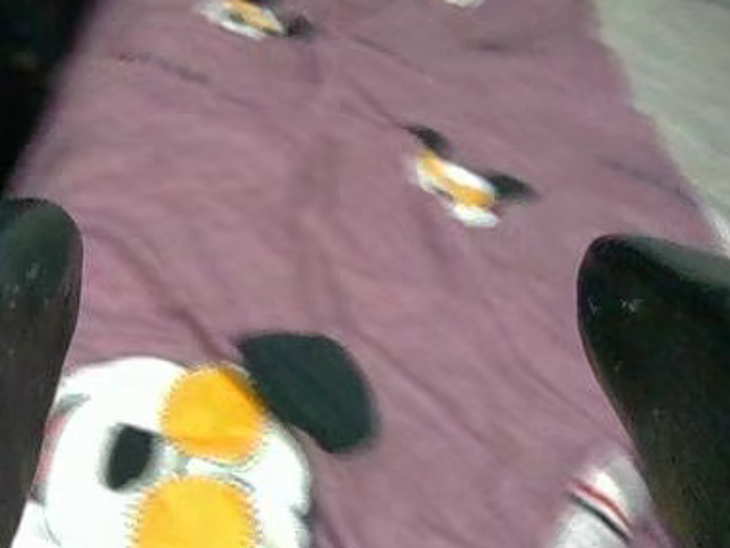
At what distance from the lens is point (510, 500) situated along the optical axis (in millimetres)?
509

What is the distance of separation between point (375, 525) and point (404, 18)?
27.18 inches

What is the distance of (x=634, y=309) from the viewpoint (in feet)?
0.31

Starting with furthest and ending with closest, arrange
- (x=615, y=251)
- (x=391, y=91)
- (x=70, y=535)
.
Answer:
1. (x=391, y=91)
2. (x=70, y=535)
3. (x=615, y=251)

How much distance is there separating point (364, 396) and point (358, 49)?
1.607 feet

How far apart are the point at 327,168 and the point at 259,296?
17.6 cm

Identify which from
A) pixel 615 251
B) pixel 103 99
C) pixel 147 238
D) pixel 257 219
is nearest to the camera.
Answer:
pixel 615 251

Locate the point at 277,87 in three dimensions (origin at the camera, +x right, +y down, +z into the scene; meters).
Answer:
(-0.090, -0.189, 0.783)

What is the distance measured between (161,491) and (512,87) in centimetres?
65.5

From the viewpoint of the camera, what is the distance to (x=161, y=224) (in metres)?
0.59

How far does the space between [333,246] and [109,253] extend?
17.5cm

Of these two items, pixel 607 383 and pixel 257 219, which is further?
pixel 257 219

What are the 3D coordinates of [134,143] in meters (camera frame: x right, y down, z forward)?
(-0.198, -0.112, 0.653)

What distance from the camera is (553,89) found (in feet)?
3.10

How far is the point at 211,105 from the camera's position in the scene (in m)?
0.72

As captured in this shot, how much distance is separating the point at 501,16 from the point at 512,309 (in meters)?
0.56

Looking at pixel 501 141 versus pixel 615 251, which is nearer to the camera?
pixel 615 251

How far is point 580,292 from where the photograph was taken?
108mm

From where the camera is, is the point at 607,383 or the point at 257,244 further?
the point at 257,244

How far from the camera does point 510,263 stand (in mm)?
686

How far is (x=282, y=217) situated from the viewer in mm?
636

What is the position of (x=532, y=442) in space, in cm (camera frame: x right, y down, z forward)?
(10.9, 11.1, 54.8)

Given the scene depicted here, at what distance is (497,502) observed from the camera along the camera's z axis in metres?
0.51
